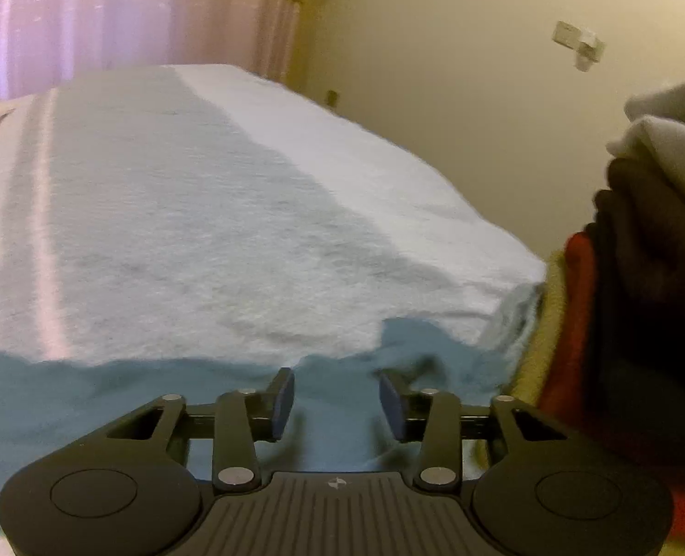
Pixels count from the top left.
(1) What is the true 3D distance from the spot at 415,37 to the spot at 447,38?
Solution: Roughly 17.6 cm.
(2) Compare the depth of the spot at 415,37 and the spot at 486,8. Which is farther?
Solution: The spot at 415,37.
(3) Tell me how far into the scene the spot at 486,209 sits, measured from the camera.
Solution: Close to 126.4 cm.
(4) From this vantage point, how far off is the spot at 418,28?
Solution: It's about 121.8 cm away.
(5) Quick one: depth of the spot at 539,187?
Solution: Its depth is about 105.6 cm.
(6) Please report the distance between the lens and the spot at 447,38.
Solution: I'd estimate 113.8 cm.
(7) I'd like the distance from the camera to the spot at 503,43.
Solution: It's roughly 95.7 cm from the lens.
(8) So how far is the spot at 486,8 from the spot at 503,43?
Solution: 17.4 cm or so.
